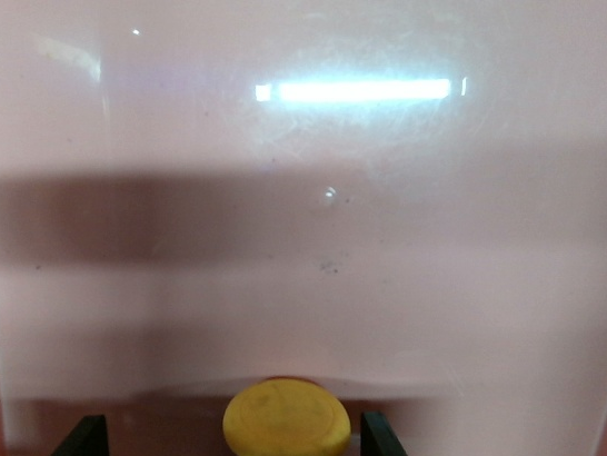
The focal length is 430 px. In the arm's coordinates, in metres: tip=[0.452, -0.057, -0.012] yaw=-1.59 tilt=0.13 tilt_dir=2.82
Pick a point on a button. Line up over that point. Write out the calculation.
Button: pixel (287, 428)
Spot straight below the gripper: (235, 425)
Offset right in the image ≈ 0.019 m
Offset up in the image ≈ 0.022 m
Image right, in the arm's axes = (cos(yaw), sin(yaw)) = (cos(-1.59), sin(-1.59)) = (-0.019, -1.000)
Image up, in the arm's axes = (-sin(yaw), cos(yaw)) = (1.000, -0.019)
Move = offset right × image right + offset up × image up = 0.019 × (-0.019, -1.000) + 0.022 × (1.000, -0.019) = (0.022, -0.019) m
Target = tip + move = (0.452, -0.057) + (0.022, -0.019) = (0.474, -0.076) m
Distance to move = √(0.022² + (-0.019)²) = 0.029 m
Lined up before moving (within 0.02 m)? 0.029 ≥ 0.02, so no
